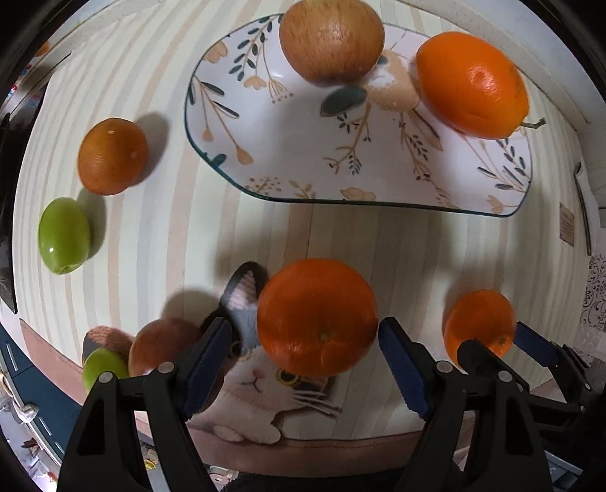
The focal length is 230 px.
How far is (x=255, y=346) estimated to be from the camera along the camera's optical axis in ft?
0.492

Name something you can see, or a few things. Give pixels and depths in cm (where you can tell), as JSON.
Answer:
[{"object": "striped mat", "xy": [171, 212], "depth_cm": 14.0}, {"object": "big orange", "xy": [472, 85]}, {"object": "flowered plate", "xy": [379, 197], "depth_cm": 11.9}, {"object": "brownish apple", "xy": [331, 40]}, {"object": "reddish fruit", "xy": [161, 346], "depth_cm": 10.2}, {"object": "green fruit", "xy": [63, 235]}]

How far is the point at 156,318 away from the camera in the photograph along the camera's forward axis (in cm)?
14.5

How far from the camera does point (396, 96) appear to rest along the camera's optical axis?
0.131 metres

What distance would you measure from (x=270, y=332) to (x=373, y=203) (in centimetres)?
8.3

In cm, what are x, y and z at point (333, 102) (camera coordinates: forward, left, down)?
(13.0, -1.9, -10.4)

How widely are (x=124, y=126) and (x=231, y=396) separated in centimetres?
20.9

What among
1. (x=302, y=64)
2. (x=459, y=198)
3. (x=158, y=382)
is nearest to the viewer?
(x=158, y=382)

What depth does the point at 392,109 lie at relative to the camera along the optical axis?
5.20 inches

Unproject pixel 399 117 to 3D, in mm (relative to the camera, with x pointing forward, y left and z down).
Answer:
(133, -67, -99)

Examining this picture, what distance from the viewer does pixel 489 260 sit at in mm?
153

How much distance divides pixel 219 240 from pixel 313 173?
0.072 metres

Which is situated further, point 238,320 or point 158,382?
point 238,320

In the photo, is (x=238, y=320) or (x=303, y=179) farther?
(x=238, y=320)

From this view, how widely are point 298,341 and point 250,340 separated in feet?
0.214

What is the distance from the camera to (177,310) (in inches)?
5.73

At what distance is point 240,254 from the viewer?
14.4cm

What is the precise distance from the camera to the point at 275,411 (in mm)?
155
